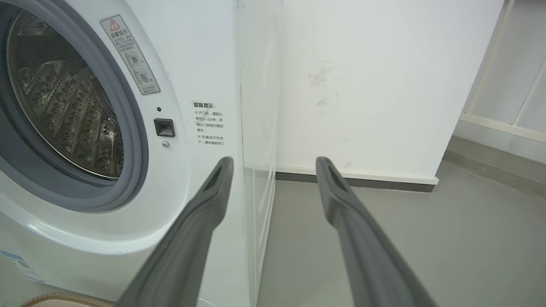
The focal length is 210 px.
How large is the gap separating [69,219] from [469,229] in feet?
3.781

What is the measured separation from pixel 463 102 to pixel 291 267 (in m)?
0.826

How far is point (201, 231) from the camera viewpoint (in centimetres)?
7.2

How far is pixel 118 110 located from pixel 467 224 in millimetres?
1080

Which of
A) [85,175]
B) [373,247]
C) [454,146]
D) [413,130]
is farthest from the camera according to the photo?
[454,146]

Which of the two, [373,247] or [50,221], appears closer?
[373,247]

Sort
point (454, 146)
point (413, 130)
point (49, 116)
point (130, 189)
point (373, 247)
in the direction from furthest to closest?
point (454, 146) → point (413, 130) → point (49, 116) → point (130, 189) → point (373, 247)

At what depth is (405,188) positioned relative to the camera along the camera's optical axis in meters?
0.907

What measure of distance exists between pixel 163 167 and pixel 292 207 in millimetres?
629

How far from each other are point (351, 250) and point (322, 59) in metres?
0.790

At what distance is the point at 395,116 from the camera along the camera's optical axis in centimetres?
79.0

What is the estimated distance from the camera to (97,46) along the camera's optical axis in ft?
0.718

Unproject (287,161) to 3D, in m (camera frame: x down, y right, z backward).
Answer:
(0.041, 0.074, -0.955)

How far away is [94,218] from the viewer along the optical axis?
0.358 m

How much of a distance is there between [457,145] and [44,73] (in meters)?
1.746

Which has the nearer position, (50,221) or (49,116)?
(50,221)

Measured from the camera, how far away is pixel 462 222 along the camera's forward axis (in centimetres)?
75.0

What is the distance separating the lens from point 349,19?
0.683 m

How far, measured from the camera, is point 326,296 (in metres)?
0.534

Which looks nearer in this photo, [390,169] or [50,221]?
[50,221]

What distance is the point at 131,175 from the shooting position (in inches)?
11.57

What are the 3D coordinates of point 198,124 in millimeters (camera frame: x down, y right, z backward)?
(-30, -77, -222)

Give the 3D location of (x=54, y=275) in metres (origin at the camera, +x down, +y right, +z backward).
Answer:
(0.286, -0.503, -0.454)
